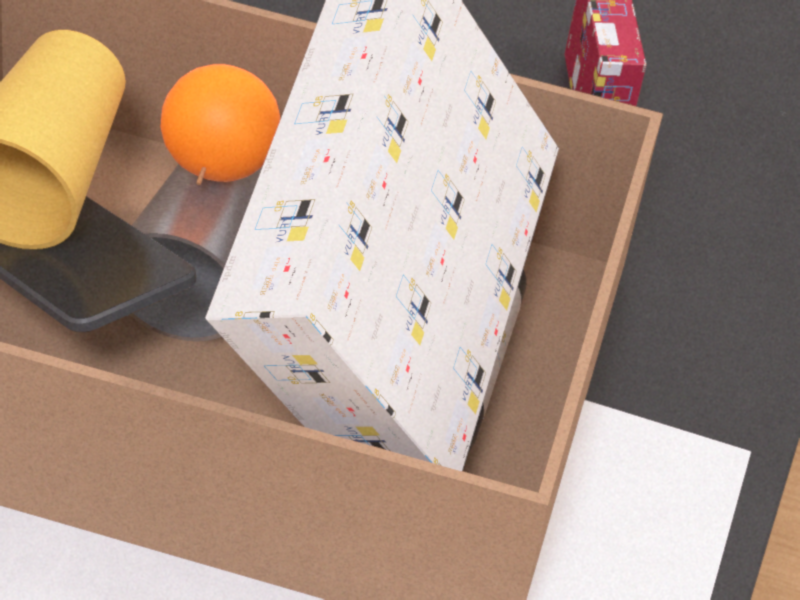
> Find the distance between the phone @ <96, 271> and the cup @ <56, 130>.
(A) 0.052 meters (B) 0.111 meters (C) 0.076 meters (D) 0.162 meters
C
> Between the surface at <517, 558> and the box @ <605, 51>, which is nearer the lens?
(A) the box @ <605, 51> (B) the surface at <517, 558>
B
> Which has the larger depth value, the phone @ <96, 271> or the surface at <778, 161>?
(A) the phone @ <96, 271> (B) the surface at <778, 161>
B
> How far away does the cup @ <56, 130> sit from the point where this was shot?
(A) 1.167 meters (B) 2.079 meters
A
